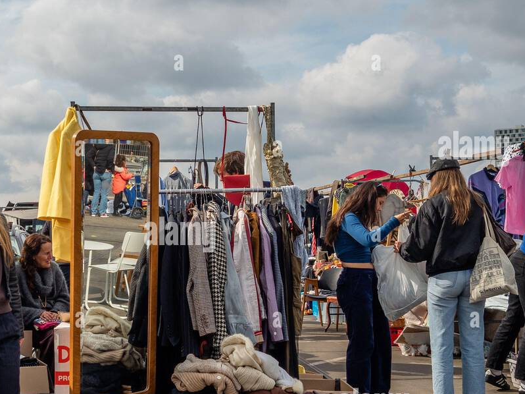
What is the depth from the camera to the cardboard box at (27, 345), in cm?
657.8
